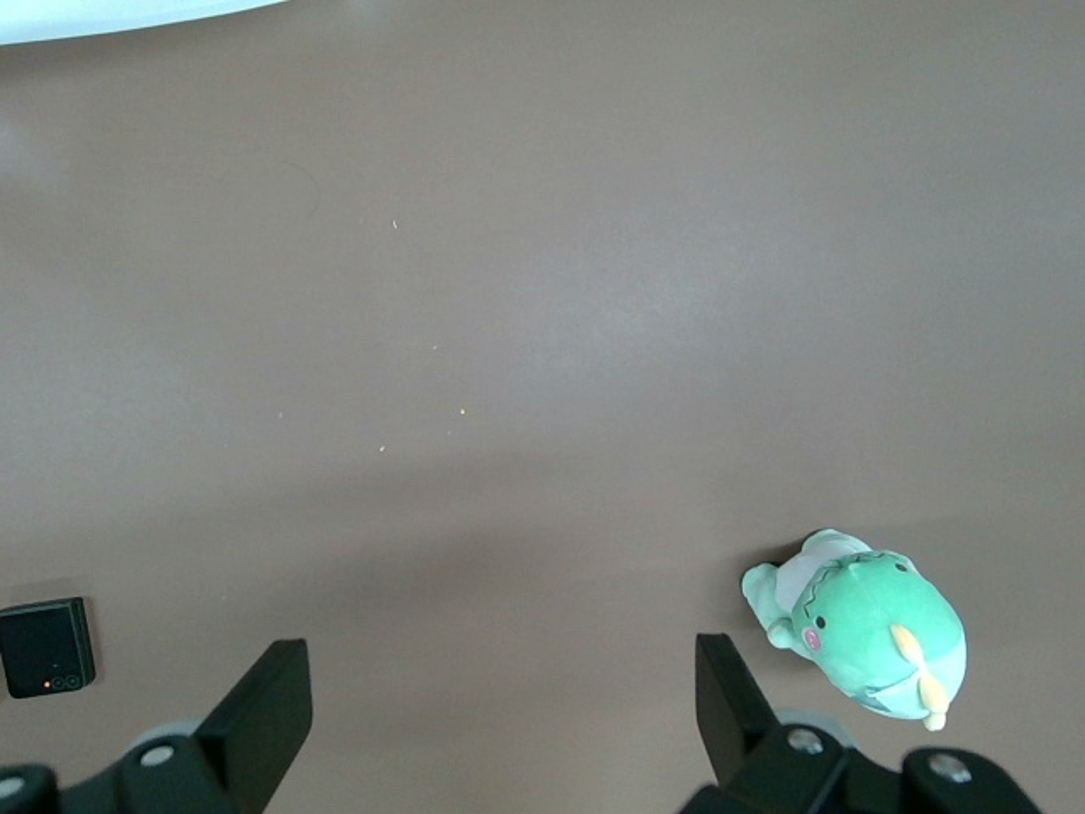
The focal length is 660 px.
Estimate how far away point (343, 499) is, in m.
0.60
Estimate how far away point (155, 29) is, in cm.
57.6
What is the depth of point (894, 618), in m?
0.42
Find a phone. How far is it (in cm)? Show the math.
Position in the image: (46, 646)
Edges: (39, 602), (53, 694)
Size in the image = sqrt((53 - 39)^2 + (694 - 602)^2) = 93 px
Actual size ≈ 8.9 cm
Distance = focal length * actual size / size in the image = 660 * 8.9 / 93 = 63.2 cm
